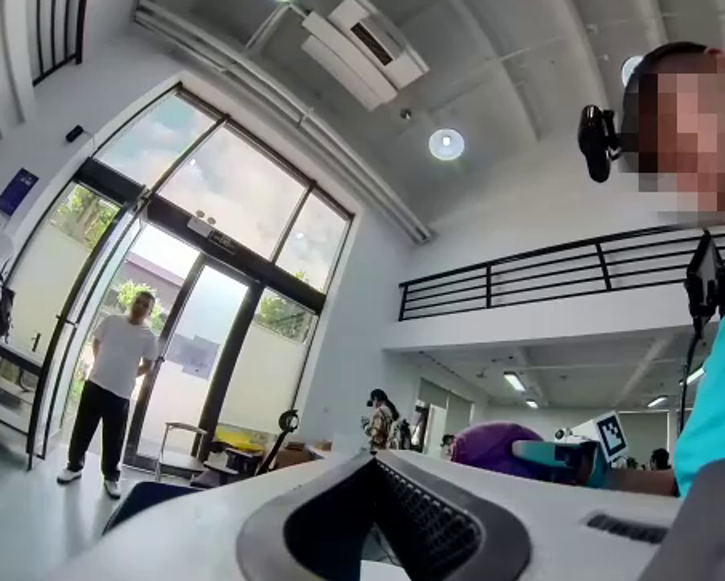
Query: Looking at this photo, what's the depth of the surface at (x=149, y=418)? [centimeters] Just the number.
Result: 177.1
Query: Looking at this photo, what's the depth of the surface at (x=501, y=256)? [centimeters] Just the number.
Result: 329.9
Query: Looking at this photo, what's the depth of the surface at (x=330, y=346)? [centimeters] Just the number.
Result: 316.4
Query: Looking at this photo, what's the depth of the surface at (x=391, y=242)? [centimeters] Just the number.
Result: 454.1
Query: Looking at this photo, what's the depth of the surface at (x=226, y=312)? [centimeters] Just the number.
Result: 262.9
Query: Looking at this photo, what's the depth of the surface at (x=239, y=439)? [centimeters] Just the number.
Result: 232.8
